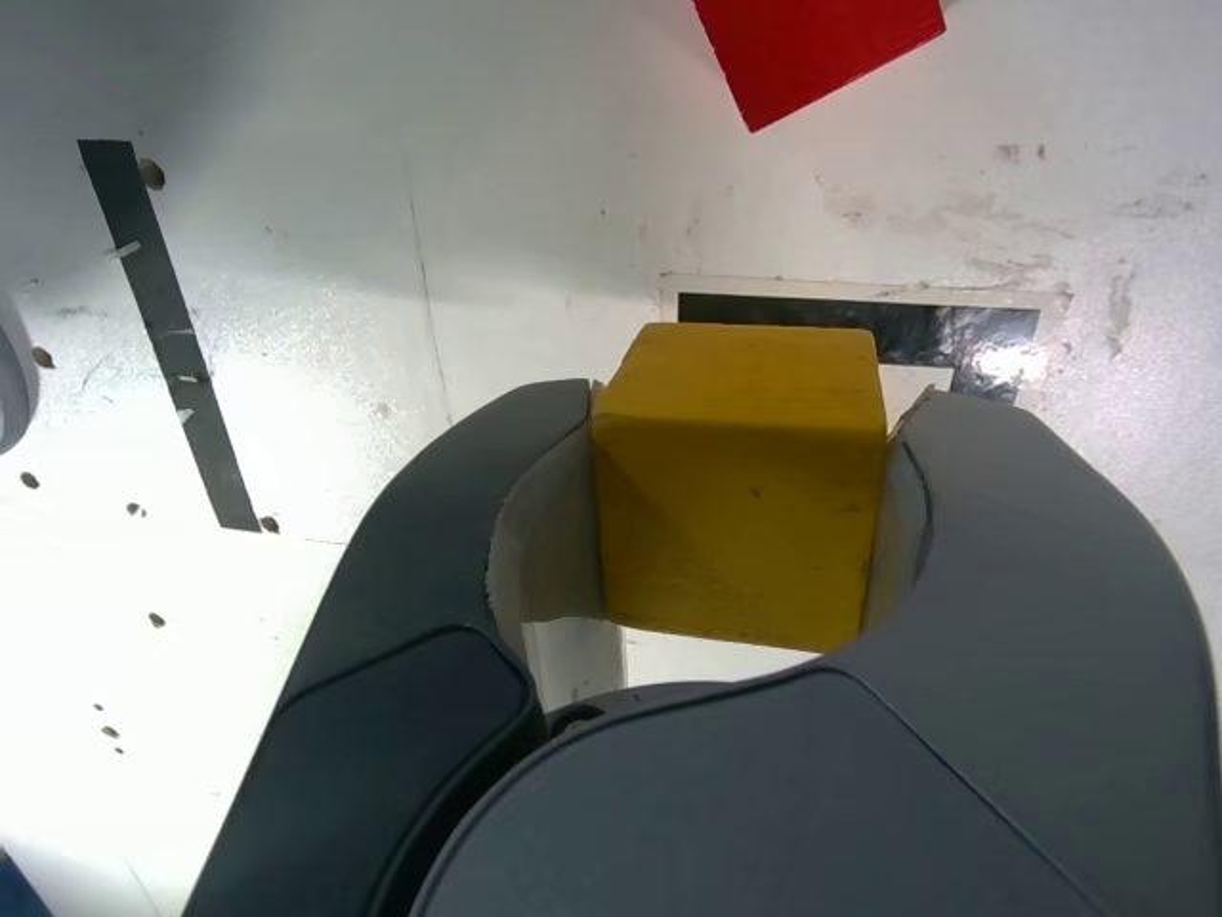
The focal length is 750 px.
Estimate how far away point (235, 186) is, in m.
0.23
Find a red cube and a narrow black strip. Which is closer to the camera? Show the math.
Red cube: at (787, 52), depth ~ 14.6 cm
Narrow black strip: at (111, 167), depth ~ 23.6 cm
Depths: 14.6 < 23.6
Answer: red cube
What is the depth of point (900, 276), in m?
0.20
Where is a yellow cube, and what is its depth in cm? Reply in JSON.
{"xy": [739, 434], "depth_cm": 9.9}
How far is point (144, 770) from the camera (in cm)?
42.9
